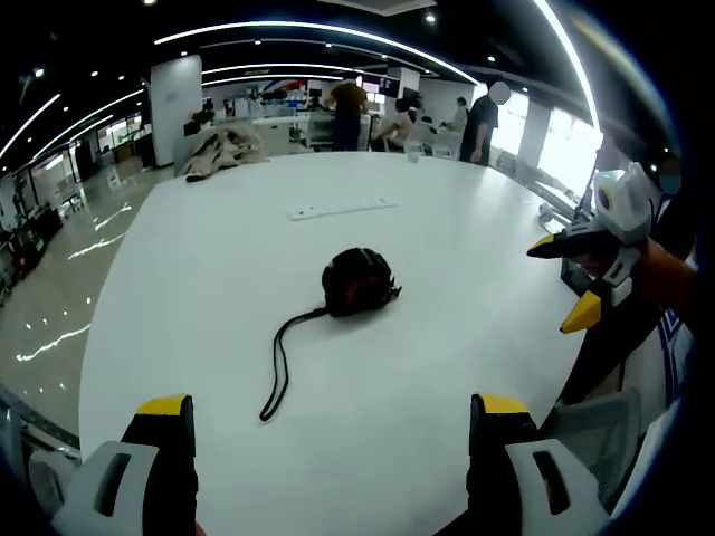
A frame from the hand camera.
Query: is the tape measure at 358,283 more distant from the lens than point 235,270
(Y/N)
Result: N
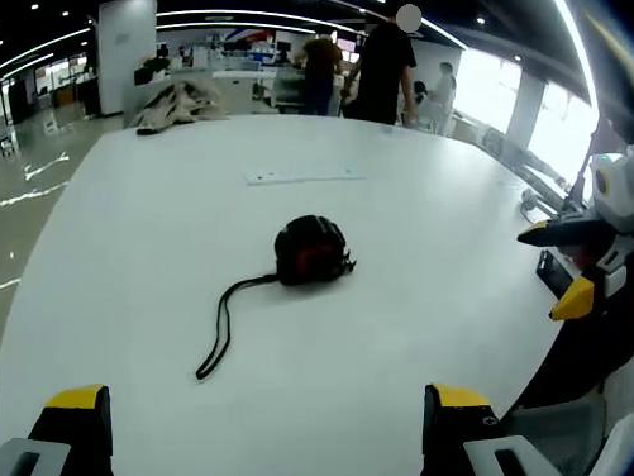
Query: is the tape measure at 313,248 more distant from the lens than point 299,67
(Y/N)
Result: N
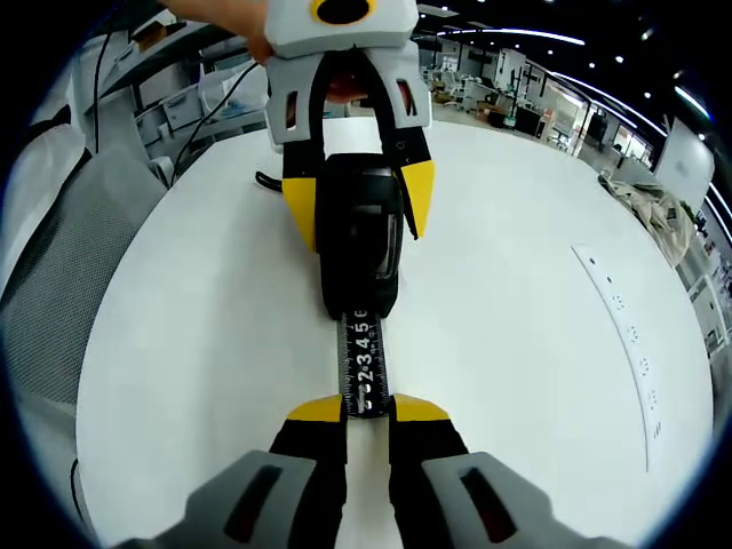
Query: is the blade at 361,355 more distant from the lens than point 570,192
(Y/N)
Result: N
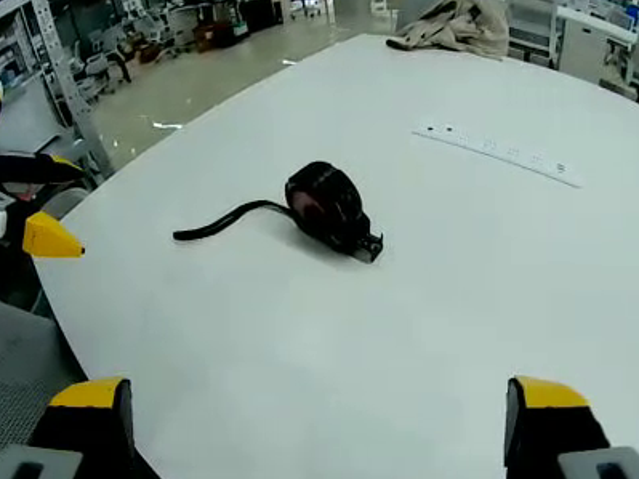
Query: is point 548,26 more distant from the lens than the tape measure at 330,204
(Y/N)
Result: Y
